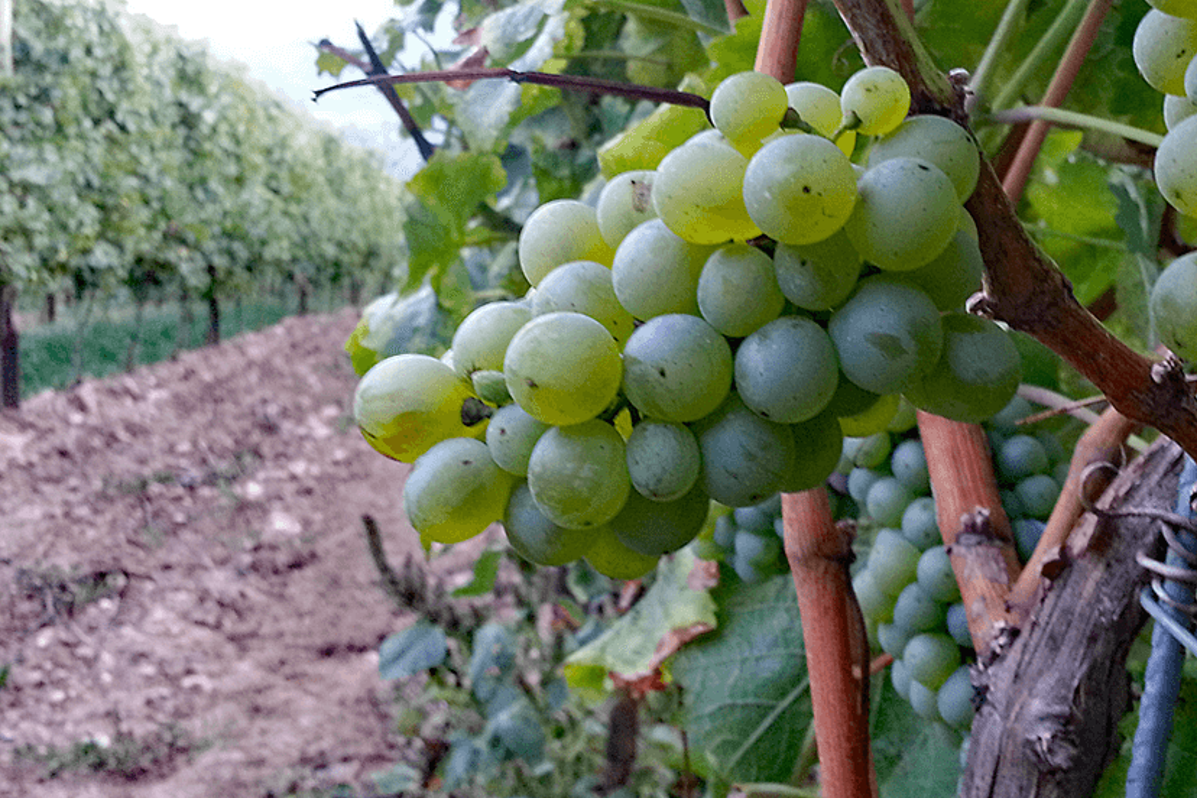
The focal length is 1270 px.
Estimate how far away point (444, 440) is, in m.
0.166
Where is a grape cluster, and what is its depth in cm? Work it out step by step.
Position in the image: (704, 328)
Edge pixels: (409, 495), (976, 174)
Size in pixels = √((976 − 409)² + (495 − 174)²) = 652 px
Real size ≈ 7.8 cm
Distance from the camera = focal length × real size ÷ size in pixels = 1270 × 7.8 ÷ 652 = 15.2 cm
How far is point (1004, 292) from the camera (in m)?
0.145
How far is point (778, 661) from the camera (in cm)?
35.3
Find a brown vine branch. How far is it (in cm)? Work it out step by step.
Position in the image: (529, 81)
Edge pixels: (315, 91), (704, 96)
Size in pixels = √((704 − 315)² + (96 − 91)²) = 389 px
Real size ≈ 4.4 cm
Distance from the camera = focal length × real size ÷ size in pixels = 1270 × 4.4 ÷ 389 = 14.4 cm
